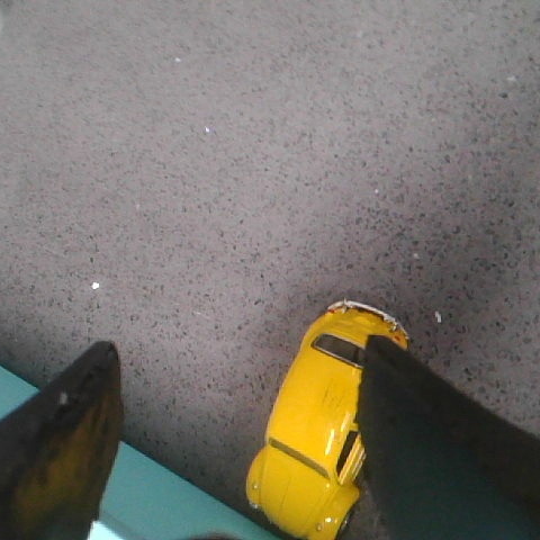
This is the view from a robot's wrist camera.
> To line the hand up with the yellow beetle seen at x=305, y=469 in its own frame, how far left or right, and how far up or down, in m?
0.031m to the right; 0.097m down.
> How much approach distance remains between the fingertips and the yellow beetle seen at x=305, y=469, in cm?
8.8cm.
